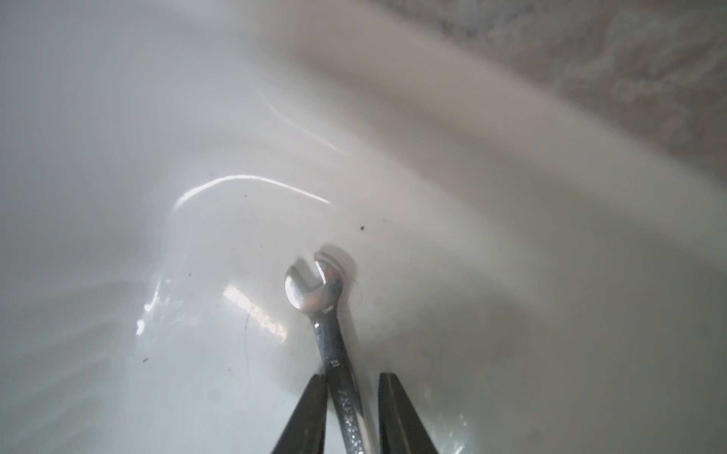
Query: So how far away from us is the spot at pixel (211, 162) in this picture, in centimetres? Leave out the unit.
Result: 8.2
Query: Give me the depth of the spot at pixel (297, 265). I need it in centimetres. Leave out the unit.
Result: 9.0
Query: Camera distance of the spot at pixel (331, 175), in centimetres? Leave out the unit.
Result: 8.4
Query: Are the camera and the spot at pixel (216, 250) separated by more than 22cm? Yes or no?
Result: no
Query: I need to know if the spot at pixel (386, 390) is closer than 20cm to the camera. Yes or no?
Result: yes
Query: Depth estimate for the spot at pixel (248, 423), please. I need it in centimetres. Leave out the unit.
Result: 10.1
